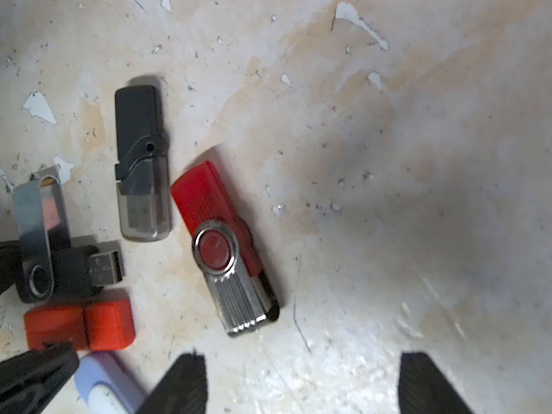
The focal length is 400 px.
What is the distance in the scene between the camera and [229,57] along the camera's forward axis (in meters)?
0.137

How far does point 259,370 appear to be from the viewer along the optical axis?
0.492 ft

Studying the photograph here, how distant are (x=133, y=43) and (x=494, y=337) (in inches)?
6.05

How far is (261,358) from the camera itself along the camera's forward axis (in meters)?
0.149

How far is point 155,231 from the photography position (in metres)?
0.151

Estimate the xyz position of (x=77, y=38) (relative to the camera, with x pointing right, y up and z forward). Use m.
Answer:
(-0.083, 0.066, 0.162)

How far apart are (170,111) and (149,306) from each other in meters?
0.072

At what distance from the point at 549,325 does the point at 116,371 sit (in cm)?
15.3

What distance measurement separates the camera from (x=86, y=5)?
0.519ft

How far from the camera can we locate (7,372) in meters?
0.132

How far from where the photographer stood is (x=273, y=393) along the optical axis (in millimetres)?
149

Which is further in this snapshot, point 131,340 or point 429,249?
point 131,340

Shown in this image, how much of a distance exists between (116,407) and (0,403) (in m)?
0.048

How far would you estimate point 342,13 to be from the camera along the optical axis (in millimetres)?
120

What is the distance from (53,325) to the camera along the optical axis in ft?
0.574

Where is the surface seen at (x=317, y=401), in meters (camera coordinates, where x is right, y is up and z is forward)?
(0.014, -0.058, 0.143)

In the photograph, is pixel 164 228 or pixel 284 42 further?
pixel 164 228

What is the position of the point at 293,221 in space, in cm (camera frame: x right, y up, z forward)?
(0.6, -0.4, 13.7)

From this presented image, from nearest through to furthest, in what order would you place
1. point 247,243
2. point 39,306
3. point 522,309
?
1. point 522,309
2. point 247,243
3. point 39,306

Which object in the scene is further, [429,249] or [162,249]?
[162,249]

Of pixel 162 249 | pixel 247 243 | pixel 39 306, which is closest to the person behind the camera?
pixel 247 243

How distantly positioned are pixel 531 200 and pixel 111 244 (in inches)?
5.90
